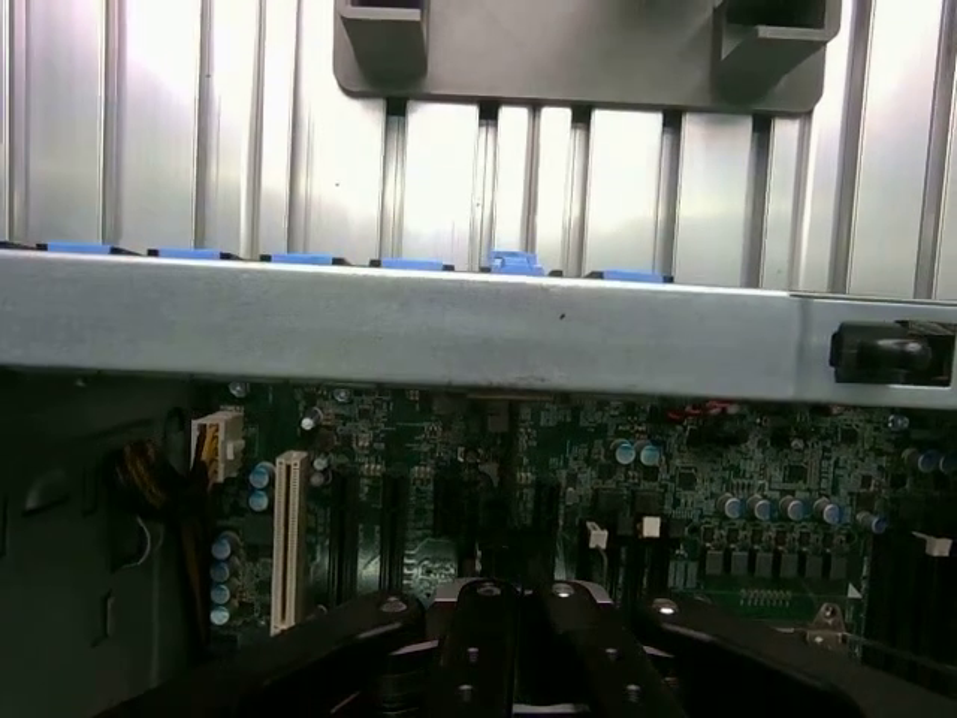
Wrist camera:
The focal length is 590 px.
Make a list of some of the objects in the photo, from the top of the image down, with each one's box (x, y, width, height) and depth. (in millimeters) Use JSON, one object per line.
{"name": "dark gray plastic bracket", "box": [333, 0, 509, 114], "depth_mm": 248}
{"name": "gray metal bar", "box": [0, 250, 957, 158], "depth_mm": 86}
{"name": "green circuit board", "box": [212, 384, 738, 262], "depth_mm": 236}
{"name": "blue capacitor", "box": [615, 440, 22, 25], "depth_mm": 235}
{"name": "blue capacitor", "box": [638, 443, 24, 24], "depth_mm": 235}
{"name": "white expansion slot", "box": [271, 450, 37, 184], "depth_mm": 229}
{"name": "blue capacitor", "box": [248, 462, 27, 27], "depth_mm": 232}
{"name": "blue capacitor", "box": [248, 489, 21, 24], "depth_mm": 232}
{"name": "blue capacitor", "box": [716, 494, 27, 27], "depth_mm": 236}
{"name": "blue capacitor", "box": [748, 495, 24, 26], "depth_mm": 236}
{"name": "blue capacitor", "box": [211, 531, 28, 30], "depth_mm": 233}
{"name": "blue capacitor", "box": [211, 583, 21, 23], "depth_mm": 233}
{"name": "blue capacitor", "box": [209, 606, 21, 21], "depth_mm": 234}

